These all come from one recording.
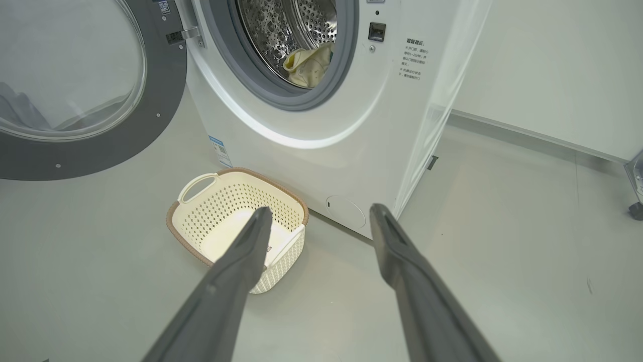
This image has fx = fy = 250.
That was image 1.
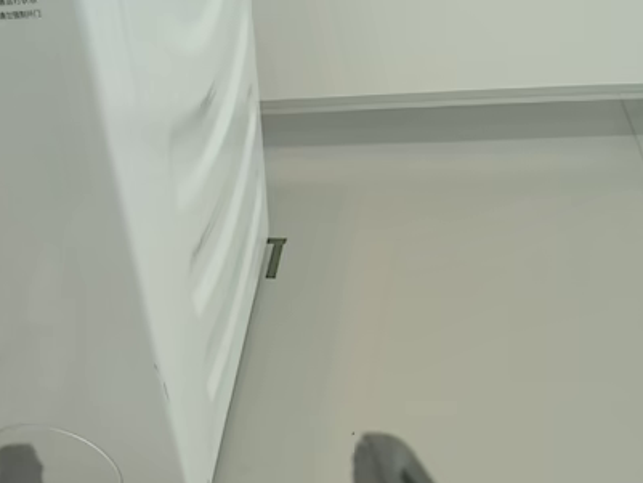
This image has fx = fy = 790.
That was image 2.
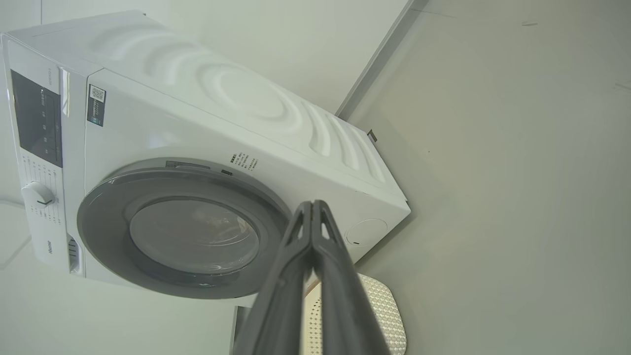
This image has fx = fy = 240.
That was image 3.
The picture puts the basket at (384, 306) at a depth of 0.493 meters.
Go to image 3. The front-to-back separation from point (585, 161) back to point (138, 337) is 0.768 meters.
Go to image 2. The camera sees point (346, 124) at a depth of 1.206 meters.
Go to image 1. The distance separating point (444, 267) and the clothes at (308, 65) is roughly 0.560 meters.
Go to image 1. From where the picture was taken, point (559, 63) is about 0.709 meters away.
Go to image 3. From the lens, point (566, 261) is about 0.332 meters away.
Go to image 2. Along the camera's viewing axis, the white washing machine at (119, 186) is 0.424 meters out.
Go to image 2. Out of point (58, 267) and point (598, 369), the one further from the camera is point (598, 369).
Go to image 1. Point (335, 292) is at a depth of 0.546 meters.
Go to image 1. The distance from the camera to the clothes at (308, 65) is 0.555 meters.
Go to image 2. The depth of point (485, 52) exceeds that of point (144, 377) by 0.573 meters.
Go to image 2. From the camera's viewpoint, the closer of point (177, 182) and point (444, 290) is point (177, 182).
